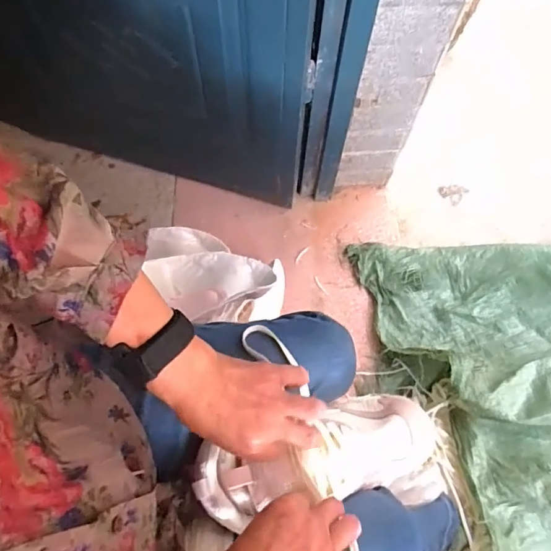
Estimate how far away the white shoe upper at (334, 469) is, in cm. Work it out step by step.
Endpoints: (195, 495), (433, 424)
True size ≈ 24.1 cm
Apparent size = √((433 − 195)² + (495 − 424)²) = 248 px
Focal length ≈ 460 px
Distance from the camera = focal length × true size / apparent size = 460 × 24.1 / 248 = 44.7 cm
